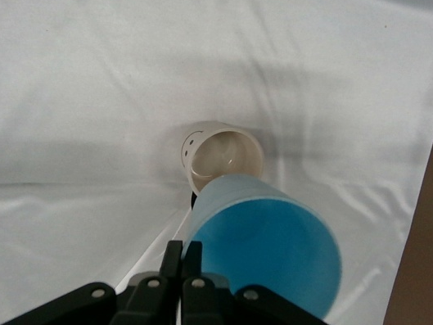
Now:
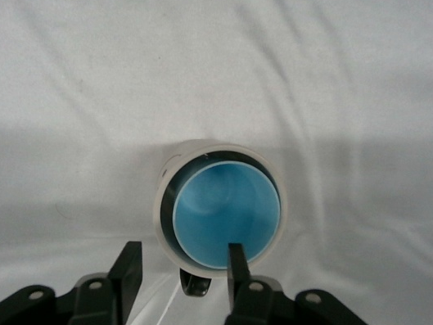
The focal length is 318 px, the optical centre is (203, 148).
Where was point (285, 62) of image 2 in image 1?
[265, 69]
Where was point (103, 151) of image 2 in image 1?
[142, 124]
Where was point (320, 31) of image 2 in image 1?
[290, 49]
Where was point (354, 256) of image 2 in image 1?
[301, 201]
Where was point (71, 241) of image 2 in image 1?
[117, 184]
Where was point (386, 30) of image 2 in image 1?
[333, 50]
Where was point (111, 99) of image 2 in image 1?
[149, 89]
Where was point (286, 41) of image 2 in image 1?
[267, 55]
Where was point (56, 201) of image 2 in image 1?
[109, 157]
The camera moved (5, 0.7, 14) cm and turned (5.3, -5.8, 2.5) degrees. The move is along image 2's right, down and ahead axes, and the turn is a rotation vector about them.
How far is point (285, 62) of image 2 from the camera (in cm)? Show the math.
Match in image 1: (265, 69)
Lens distortion: small
Corrected for the turn = (265, 69) rotated by (-5.3, 5.8, -2.5) degrees = (295, 95)
Parallax in y = 95 - 62 = 33 px
Pixels from centre = 95 - 148 = -53 px
Depth = (focal length * move down - pixels from centre * move ahead) / parallax = (318 * 0.7 - (-53) * 14) / 33 = (222.6 - (-742)) / 33 = 964.6 / 33 = 29.2 cm
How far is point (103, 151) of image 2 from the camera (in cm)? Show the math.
Match in image 1: (142, 124)
Lens distortion: small
Corrected for the turn = (142, 124) rotated by (-5.3, 5.8, -2.5) degrees = (175, 156)
Parallax in x = 175 - 103 = 72 px
Pixels from centre = 175 - 203 = -28 px
Depth = (focal length * move right - pixels from centre * move ahead) / parallax = (318 * 5 - (-28) * 14) / 72 = (1590 - (-392)) / 72 = 1982 / 72 = 27.5 cm
